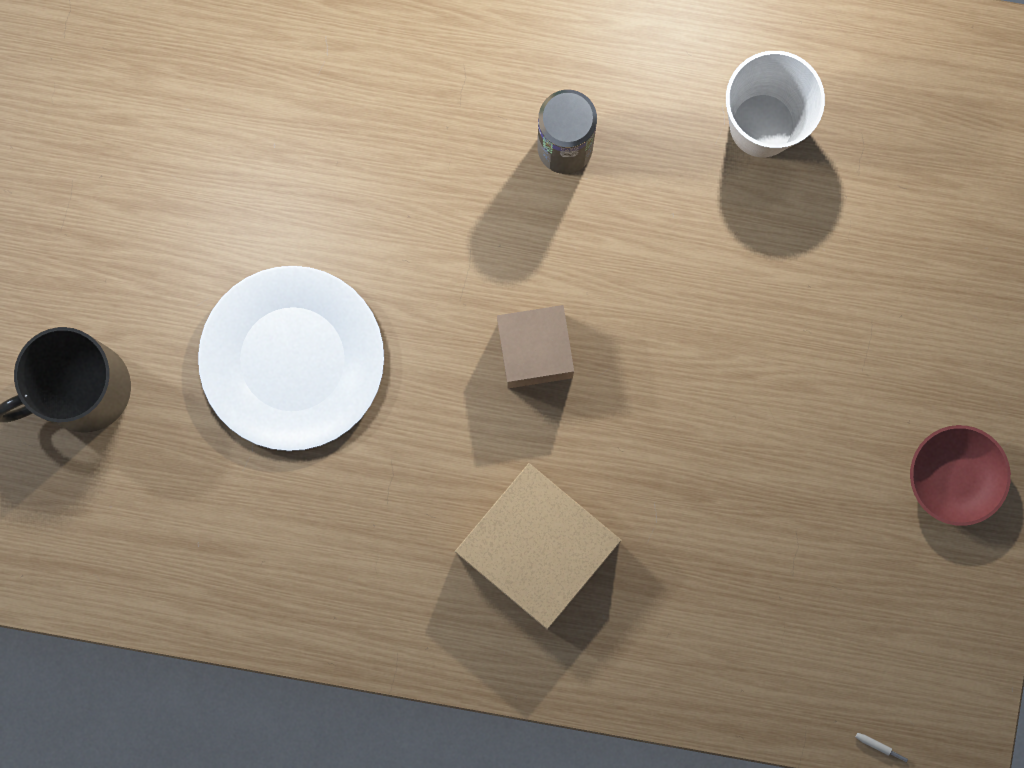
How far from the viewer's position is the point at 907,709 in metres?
2.13

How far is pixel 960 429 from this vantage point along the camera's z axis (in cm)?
213.4

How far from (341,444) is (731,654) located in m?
0.42

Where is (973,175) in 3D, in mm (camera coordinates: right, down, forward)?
(441, -199, 2182)

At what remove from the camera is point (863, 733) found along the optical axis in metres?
2.13

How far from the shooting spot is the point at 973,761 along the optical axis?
2.13m

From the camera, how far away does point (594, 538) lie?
6.889 feet

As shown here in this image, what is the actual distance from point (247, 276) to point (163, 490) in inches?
8.58

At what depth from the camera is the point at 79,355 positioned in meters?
2.17

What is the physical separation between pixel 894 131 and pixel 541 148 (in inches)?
13.58

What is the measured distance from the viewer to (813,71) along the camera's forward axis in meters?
2.08

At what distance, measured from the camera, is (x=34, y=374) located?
6.964ft

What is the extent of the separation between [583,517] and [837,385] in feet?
0.91

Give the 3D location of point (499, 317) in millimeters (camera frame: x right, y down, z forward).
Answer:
(-12, -61, 2108)
